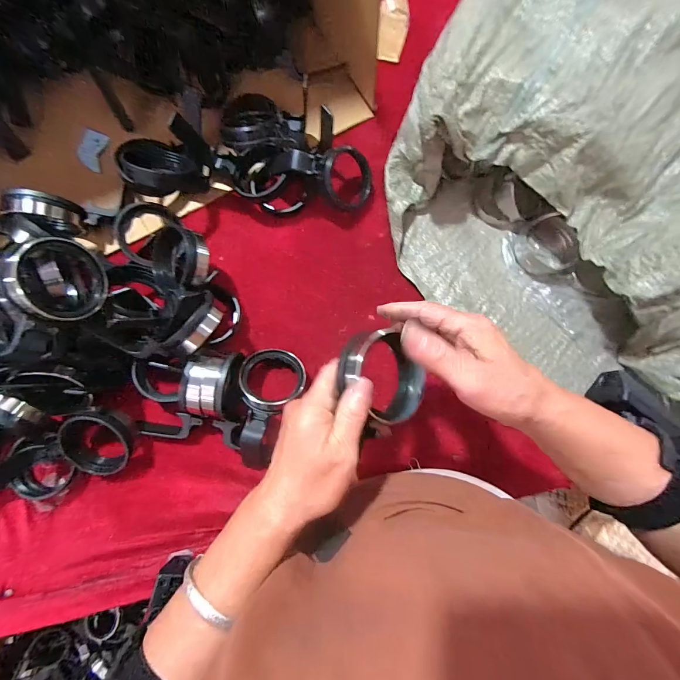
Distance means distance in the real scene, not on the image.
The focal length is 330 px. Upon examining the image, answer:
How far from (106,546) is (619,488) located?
19.24 inches

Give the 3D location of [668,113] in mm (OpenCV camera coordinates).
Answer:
(337, -232, 343)

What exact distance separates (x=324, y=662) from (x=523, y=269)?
427 millimetres

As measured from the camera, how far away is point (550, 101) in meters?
0.33

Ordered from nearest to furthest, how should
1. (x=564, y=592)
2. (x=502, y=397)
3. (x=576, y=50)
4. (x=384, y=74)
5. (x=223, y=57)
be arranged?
(x=564, y=592) → (x=502, y=397) → (x=576, y=50) → (x=223, y=57) → (x=384, y=74)

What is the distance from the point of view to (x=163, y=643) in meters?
0.20

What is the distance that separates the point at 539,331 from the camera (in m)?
0.41

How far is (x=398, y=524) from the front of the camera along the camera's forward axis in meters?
0.23

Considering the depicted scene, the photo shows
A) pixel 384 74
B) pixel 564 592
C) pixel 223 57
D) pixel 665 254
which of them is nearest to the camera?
pixel 564 592

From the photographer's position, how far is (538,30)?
1.275 feet

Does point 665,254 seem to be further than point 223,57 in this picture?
No

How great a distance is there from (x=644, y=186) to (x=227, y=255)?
1.542 ft

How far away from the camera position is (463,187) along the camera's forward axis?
0.43 meters

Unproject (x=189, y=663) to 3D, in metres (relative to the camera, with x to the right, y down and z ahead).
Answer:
(-0.088, 0.190, 0.196)

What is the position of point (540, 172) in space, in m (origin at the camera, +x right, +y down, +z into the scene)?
(0.217, -0.182, 0.363)

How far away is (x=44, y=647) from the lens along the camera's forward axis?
79.7 centimetres

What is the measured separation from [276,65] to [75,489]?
56.9cm

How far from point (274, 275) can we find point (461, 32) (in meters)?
0.34

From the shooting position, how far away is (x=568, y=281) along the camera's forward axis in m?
0.42

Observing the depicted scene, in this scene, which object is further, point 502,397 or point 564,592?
point 502,397

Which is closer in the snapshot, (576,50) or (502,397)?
(502,397)

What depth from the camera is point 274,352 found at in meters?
0.38
